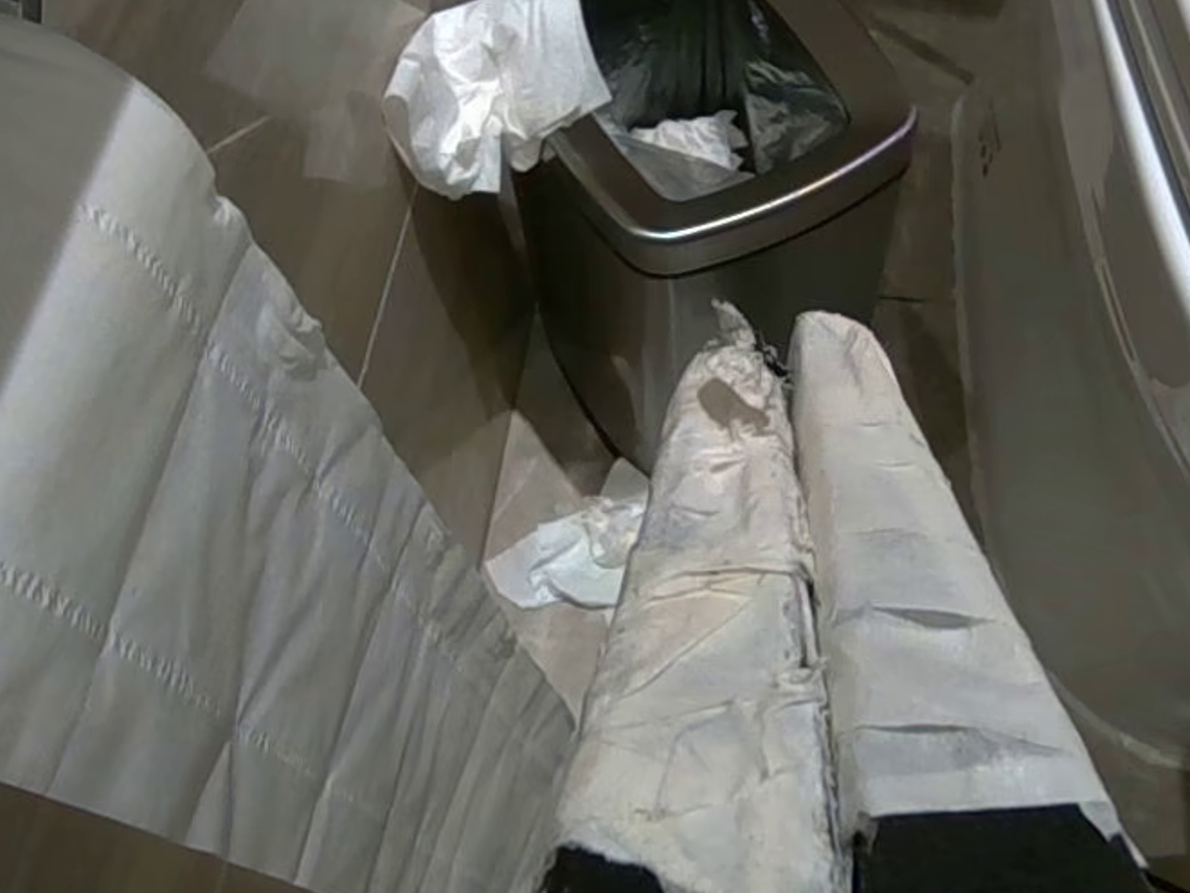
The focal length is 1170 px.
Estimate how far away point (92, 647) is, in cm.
17.1
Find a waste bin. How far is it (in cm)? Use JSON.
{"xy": [663, 234], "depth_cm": 56.8}
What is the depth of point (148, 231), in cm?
17.9
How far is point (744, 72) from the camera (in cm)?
70.9
